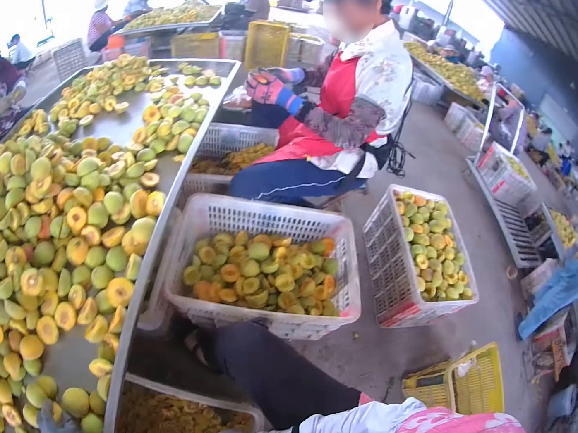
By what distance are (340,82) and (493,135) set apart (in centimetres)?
273.5

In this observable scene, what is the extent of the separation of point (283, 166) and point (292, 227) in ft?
0.687

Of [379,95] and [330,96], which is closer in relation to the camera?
[379,95]

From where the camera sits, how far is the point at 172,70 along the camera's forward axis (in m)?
1.194

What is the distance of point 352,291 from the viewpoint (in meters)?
0.687

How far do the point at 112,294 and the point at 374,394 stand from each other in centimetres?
92.4

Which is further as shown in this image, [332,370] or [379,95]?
[332,370]

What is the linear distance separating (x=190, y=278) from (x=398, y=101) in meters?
0.799

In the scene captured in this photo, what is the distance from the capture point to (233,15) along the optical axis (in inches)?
93.03

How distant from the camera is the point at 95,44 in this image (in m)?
1.815

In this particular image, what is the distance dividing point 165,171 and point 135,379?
0.560m

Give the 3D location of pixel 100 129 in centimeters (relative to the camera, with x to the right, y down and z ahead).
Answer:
(-75.1, -37.1, 78.5)

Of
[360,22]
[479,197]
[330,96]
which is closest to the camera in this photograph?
[360,22]

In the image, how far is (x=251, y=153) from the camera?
1126 mm

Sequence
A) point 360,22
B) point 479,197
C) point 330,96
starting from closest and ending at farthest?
point 360,22 < point 330,96 < point 479,197

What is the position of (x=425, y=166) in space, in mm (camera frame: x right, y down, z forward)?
(1273, -472, 2097)

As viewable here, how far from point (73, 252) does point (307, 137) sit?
789 mm

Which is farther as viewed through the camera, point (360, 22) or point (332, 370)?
point (332, 370)

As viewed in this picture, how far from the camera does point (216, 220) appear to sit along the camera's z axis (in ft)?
2.843

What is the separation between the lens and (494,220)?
1.409 meters

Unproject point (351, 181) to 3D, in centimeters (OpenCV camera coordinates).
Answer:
(21.9, -12.3, 85.9)

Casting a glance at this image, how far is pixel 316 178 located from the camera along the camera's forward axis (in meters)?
0.825

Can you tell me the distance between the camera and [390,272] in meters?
0.907
